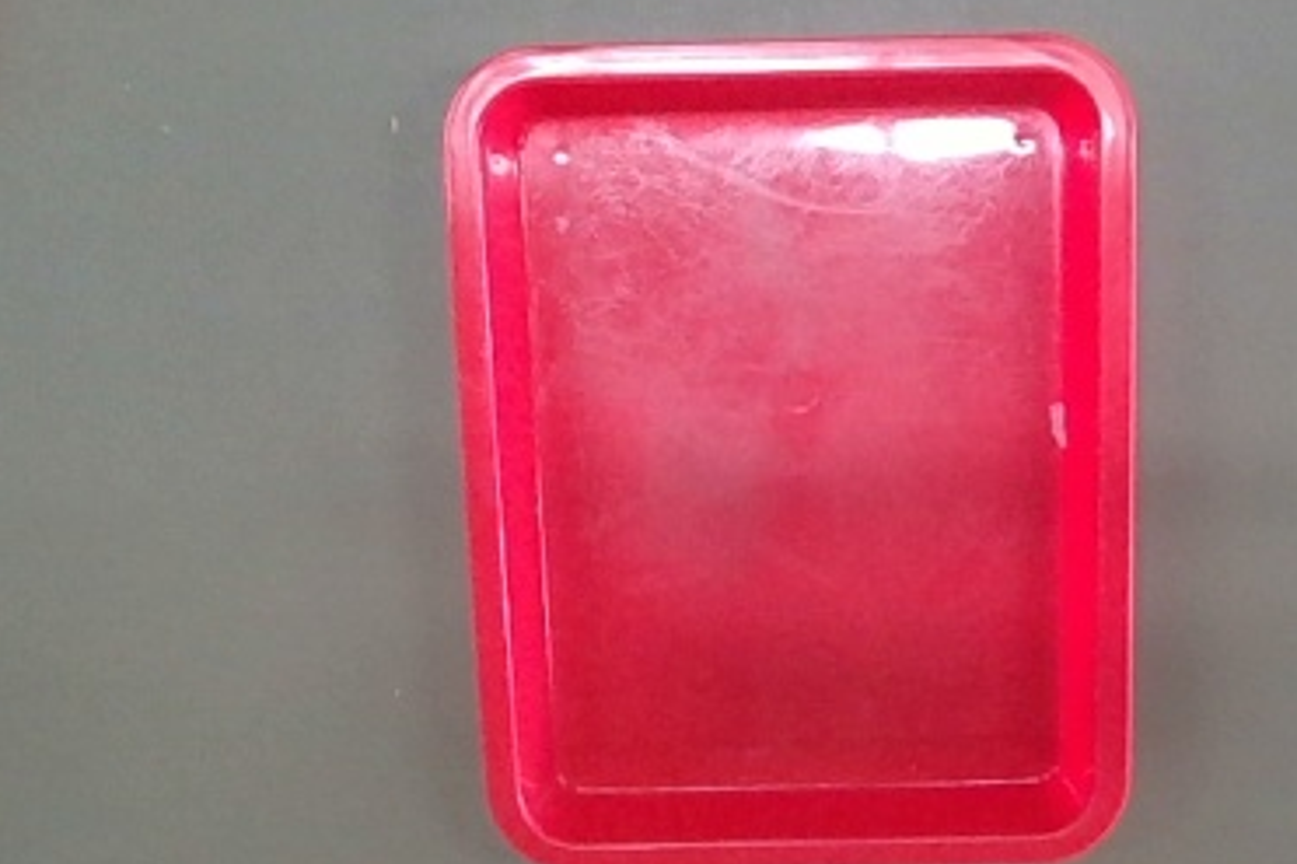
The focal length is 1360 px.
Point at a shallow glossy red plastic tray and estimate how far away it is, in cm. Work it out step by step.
Location: (795, 445)
Opposite edges: (467, 459), (1135, 448)
Size in the image = sqrt((1135 - 467)^2 + (459 - 448)^2) = 668 px
Real size ≈ 26.6 cm
Distance = focal length * real size / size in the image = 1360 * 26.6 / 668 = 54.2 cm
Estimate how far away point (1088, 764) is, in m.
0.563
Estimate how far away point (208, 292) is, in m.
0.557
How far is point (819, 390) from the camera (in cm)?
55.9
